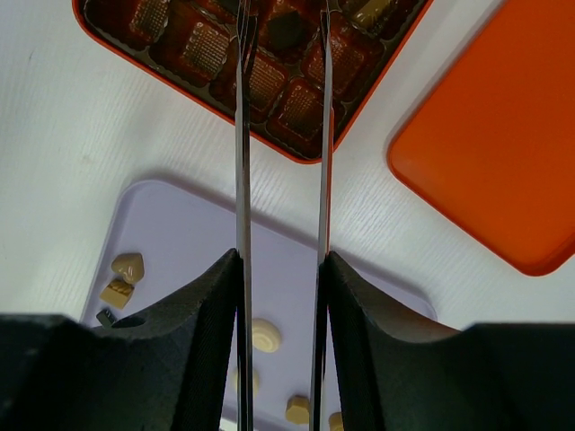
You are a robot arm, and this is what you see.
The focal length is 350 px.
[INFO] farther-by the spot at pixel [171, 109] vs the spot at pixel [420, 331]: 8.1 inches
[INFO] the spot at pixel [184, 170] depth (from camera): 11.6 inches
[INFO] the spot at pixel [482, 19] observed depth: 9.8 inches
